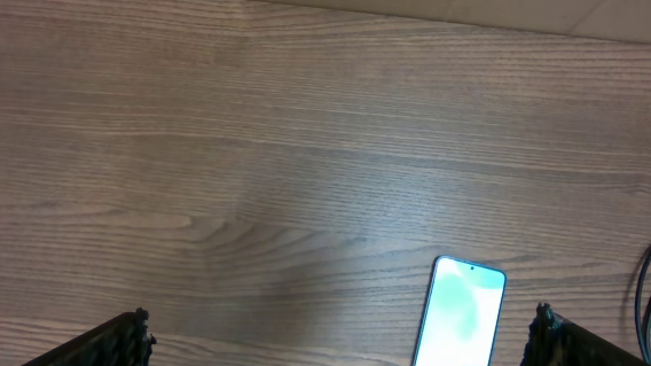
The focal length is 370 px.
### Q: how far are the fingertips from the phone at x=457, y=333? Round it.
33 cm.

